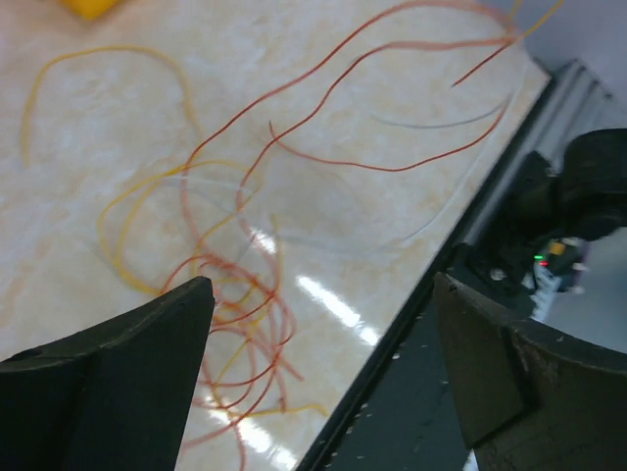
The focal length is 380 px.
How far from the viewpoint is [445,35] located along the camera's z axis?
492 mm

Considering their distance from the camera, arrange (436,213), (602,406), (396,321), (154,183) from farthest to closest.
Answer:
(436,213) > (396,321) > (154,183) > (602,406)

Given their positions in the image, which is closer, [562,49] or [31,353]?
[31,353]

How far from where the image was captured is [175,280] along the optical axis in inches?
12.25

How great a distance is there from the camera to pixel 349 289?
0.36 metres

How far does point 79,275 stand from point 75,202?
0.190 ft

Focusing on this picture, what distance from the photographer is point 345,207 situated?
38.1 cm

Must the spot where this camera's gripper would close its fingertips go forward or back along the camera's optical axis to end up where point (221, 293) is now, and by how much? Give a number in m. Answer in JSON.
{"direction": "forward", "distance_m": 0.171}

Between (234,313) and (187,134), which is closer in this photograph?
(234,313)

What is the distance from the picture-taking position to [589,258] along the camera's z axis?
477mm

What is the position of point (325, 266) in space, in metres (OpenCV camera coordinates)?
(0.007, 0.028, 0.359)

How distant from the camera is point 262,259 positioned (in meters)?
0.34

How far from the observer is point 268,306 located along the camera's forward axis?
33.2cm

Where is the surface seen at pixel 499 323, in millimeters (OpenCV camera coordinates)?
(45, 22, 94)

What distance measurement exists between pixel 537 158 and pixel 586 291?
0.17m

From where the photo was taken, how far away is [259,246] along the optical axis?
1.120 ft

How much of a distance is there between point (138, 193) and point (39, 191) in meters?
0.07

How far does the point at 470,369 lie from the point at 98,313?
0.28 m

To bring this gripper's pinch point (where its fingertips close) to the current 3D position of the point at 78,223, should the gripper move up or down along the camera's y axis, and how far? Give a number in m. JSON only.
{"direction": "up", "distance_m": 0.029}

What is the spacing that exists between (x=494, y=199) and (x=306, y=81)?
253 mm

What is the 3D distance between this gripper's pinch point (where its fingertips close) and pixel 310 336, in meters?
0.20

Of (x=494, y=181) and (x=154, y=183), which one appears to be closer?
(x=154, y=183)

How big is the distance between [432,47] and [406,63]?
0.176ft

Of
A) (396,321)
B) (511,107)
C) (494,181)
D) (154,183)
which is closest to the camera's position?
(154,183)

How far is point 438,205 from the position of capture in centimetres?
42.2

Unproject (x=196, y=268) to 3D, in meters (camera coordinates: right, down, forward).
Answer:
(-0.102, 0.027, 0.319)

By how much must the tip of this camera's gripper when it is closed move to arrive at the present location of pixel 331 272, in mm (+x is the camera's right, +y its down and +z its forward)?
(11, 15, 210)
